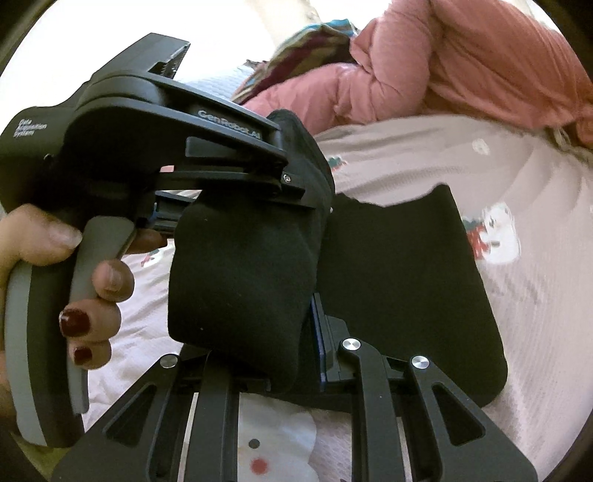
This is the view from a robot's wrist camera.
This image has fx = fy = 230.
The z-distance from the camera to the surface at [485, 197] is 20 cm.
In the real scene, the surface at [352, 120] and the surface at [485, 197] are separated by 34 cm, point to point.
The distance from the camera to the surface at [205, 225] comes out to 8 cm.
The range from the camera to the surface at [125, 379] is 18 cm.
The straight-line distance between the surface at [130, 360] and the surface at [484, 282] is 39 cm.
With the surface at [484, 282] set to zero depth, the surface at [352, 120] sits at 30 cm.
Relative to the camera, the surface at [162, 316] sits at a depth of 27 cm.
